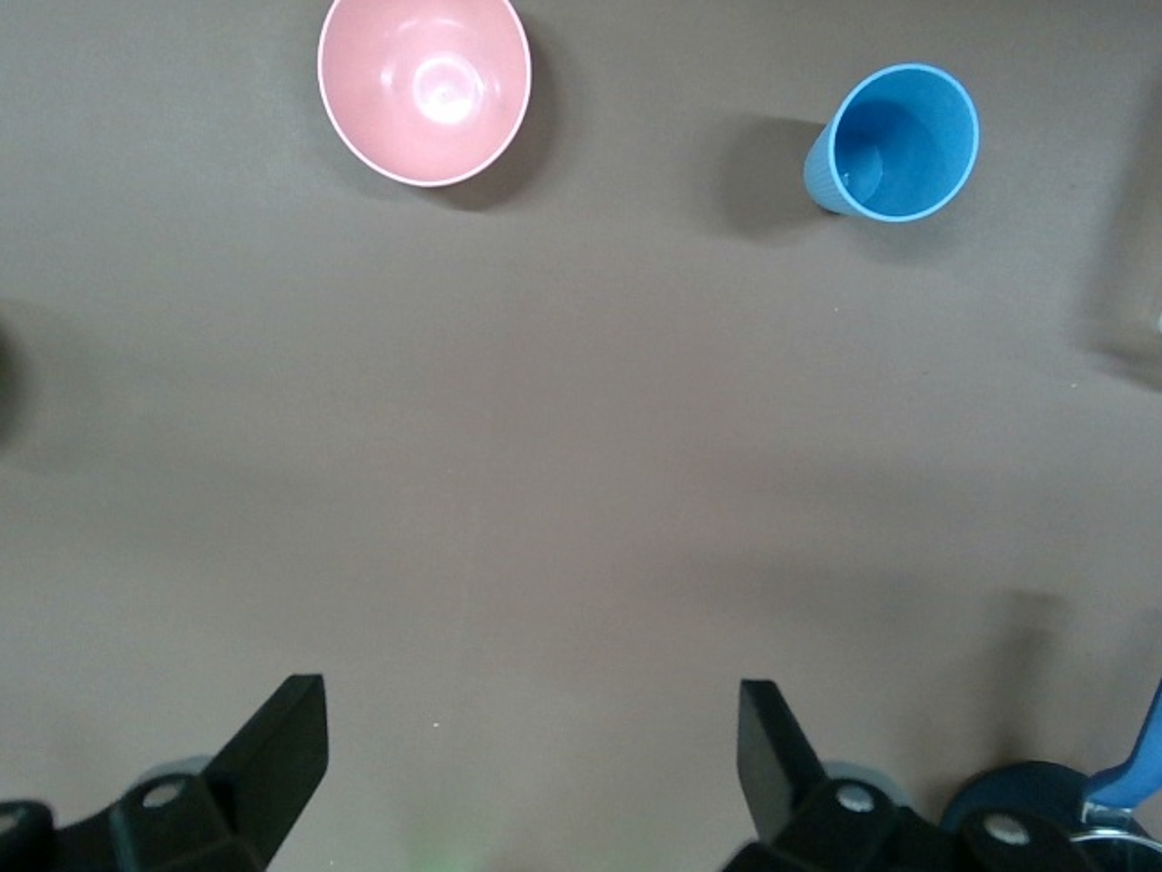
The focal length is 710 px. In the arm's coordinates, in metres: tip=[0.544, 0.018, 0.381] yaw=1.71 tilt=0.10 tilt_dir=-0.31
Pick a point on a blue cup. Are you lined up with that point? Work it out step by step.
Blue cup: at (894, 146)
Spot straight below the gripper: (588, 414)
Error right in the picture: about 0.206 m
Error up in the picture: about 0.185 m
Picture right, in the arm's axes = (cos(yaw), sin(yaw)) = (cos(1.71), sin(1.71)) = (-0.139, 0.990)
Picture up, in the arm's axes = (-sin(yaw), cos(yaw)) = (-0.990, -0.139)
Move = error right * picture right + error up * picture up = 0.206 * (-0.139, 0.990) + 0.185 * (-0.990, -0.139) = (-0.212, 0.178) m
Target = tip + move = (0.544, 0.018) + (-0.212, 0.178) = (0.332, 0.196) m
Length of the move = sqrt((-0.212)^2 + 0.178^2) = 0.277 m
Lined up (within 0.02 m)? 0.277 >= 0.02, so no
